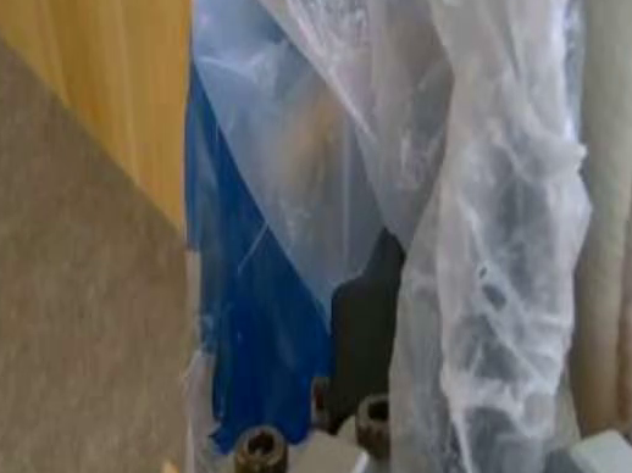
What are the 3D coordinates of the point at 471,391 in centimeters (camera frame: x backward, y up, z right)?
(-9.2, -1.8, 2.5)

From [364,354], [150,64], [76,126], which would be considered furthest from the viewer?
[76,126]

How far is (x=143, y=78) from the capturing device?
0.443m

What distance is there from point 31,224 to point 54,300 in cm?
5.9

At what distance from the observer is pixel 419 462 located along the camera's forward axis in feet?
0.311

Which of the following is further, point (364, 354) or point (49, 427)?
point (49, 427)

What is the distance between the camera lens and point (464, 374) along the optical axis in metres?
0.092

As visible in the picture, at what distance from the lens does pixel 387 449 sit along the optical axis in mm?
103

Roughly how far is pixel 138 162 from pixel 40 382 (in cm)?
15.2

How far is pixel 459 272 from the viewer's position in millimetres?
92

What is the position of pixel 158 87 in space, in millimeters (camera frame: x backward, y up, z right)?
(-436, 80, -112)

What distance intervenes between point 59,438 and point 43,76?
259 millimetres

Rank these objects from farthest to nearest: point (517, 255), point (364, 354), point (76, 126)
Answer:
point (76, 126), point (364, 354), point (517, 255)

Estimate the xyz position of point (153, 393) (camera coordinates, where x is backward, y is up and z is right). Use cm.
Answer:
(-46.0, -9.0, -12.4)

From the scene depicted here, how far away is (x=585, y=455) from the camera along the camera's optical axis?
0.088 metres

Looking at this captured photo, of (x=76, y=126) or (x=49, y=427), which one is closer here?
(x=49, y=427)

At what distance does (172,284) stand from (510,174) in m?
0.440

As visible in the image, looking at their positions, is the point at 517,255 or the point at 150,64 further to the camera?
the point at 150,64

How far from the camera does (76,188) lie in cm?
52.7

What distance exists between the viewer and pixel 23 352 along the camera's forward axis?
457 mm

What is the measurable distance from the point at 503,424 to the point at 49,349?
43.9 centimetres

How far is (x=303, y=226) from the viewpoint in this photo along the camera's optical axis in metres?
0.159

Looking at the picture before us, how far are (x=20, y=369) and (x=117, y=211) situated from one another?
12.6 cm
